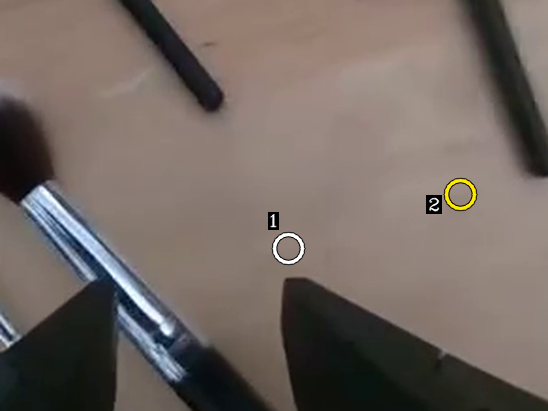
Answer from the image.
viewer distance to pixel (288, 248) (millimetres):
127
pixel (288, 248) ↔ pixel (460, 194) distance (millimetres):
36
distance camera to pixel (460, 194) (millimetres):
132
